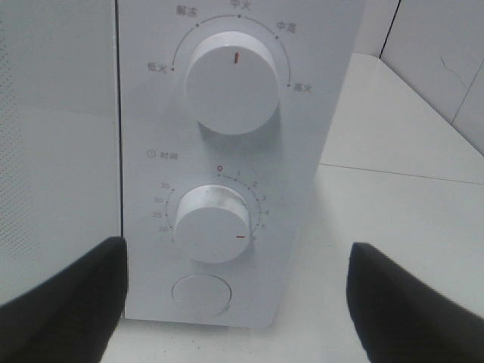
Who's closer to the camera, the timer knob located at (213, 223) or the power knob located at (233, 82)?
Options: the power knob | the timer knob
the power knob
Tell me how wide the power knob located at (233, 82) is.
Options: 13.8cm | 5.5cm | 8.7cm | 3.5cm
3.5cm
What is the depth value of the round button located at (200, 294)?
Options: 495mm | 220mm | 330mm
220mm
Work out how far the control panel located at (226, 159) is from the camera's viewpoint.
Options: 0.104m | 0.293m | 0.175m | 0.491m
0.175m
